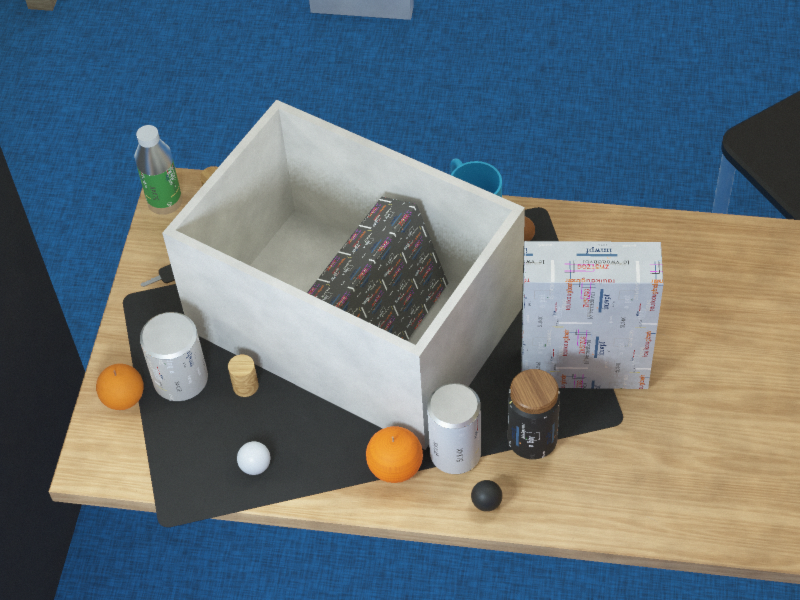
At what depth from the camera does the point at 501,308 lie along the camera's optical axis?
2.135 metres

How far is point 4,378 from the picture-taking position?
2.543 meters

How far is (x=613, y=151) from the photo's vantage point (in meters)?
3.436

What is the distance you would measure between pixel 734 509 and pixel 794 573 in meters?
0.109

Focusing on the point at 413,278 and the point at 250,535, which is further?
the point at 250,535

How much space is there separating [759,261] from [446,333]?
53.1 centimetres

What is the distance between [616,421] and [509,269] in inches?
9.59

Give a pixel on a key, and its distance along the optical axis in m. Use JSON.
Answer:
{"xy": [162, 276], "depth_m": 2.278}

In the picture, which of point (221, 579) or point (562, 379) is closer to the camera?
point (562, 379)

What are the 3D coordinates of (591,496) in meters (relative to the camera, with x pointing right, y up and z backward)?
(0.243, -0.249, -2.046)

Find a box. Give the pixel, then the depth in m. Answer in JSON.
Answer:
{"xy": [591, 311], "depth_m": 1.994}

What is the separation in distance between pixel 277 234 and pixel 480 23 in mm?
1510

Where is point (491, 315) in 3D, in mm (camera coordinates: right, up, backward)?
(120, -20, -2108)

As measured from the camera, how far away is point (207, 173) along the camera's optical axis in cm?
233.1

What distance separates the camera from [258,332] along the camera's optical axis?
2.107m

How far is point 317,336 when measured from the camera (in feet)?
6.637

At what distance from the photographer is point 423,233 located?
2.148m

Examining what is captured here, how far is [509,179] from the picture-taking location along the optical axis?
134.03 inches

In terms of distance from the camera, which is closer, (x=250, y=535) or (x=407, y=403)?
(x=407, y=403)
